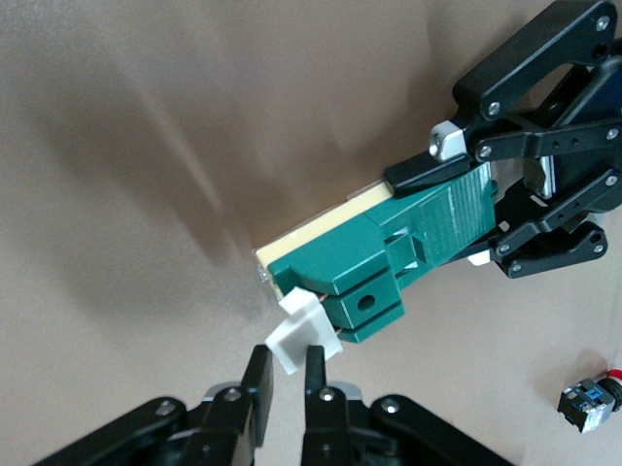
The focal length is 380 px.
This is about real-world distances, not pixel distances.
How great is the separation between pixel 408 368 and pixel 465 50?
0.679 feet

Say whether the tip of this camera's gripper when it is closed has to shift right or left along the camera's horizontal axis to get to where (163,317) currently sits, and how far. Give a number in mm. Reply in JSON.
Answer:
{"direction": "left", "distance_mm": 61}

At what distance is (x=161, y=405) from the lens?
11.0 cm

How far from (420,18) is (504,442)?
413 millimetres

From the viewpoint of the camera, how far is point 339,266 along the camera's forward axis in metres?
0.156

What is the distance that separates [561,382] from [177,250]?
405 millimetres

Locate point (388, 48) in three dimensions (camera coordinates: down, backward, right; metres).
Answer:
(-0.084, -0.168, 0.034)

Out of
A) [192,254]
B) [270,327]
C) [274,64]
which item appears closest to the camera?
[274,64]

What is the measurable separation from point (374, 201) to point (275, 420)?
0.156 metres

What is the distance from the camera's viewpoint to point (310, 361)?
14.3cm

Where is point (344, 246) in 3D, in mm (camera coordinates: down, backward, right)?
(5, -165, 14)

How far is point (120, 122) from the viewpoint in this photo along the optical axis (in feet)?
0.459

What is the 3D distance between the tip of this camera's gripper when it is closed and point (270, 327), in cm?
4.6

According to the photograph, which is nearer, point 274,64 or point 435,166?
point 274,64

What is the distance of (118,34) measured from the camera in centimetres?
12.9

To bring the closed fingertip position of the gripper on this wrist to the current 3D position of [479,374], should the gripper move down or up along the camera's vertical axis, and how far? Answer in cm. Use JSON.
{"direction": "down", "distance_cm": 5.7}

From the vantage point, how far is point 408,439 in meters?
0.096

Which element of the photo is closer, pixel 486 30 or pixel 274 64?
pixel 274 64

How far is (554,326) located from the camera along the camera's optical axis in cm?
32.8

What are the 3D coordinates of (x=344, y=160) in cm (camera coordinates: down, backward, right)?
(-3.6, -18.3, 1.5)

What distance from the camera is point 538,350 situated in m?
0.336

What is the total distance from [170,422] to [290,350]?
0.197ft

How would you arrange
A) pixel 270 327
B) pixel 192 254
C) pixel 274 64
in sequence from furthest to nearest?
pixel 270 327 → pixel 192 254 → pixel 274 64

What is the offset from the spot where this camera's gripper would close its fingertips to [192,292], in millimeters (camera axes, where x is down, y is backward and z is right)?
(-32, -16, -47)

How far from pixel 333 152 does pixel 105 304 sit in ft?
0.408

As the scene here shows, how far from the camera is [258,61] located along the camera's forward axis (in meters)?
0.149

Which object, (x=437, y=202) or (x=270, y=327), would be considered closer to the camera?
(x=437, y=202)
